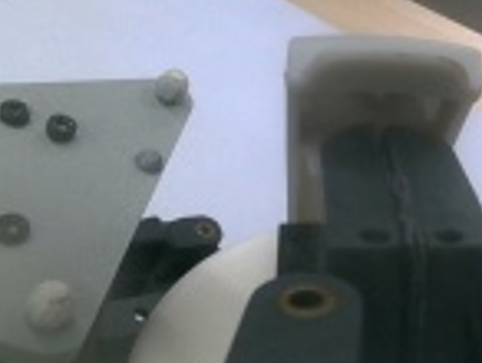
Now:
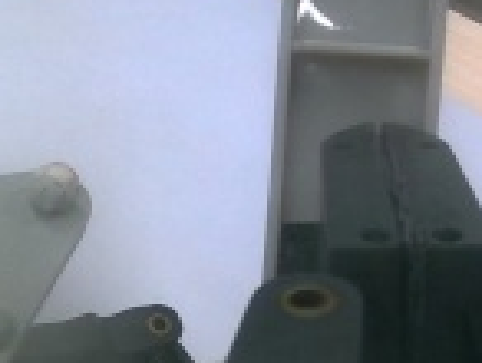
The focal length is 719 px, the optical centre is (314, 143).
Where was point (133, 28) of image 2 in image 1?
[151, 26]
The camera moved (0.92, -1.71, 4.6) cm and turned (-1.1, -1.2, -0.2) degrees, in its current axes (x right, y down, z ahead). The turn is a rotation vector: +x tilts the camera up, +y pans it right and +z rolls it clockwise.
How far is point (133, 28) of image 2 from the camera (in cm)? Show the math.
Match in image 1: (151, 26)
Lens distortion: small
Corrected for the turn = (151, 26) rotated by (1.1, 1.2, 0.2) degrees = (167, 12)
Shift in x = 167 - 133 = 34 px
Pixels from centre = 167 - 314 = -147 px
Depth = (focal length × move right - pixels from centre × move ahead) / shift = (719 × 0.92 - (-147) × 4.6) / 34 = (661.48 - (-676.2)) / 34 = 1337.68 / 34 = 39.3 cm
